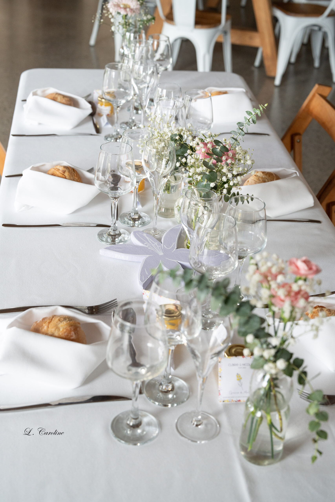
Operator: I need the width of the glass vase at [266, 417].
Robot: 5.2 cm
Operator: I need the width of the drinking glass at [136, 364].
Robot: 6.8 cm
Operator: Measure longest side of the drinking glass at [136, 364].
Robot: 16.9 cm
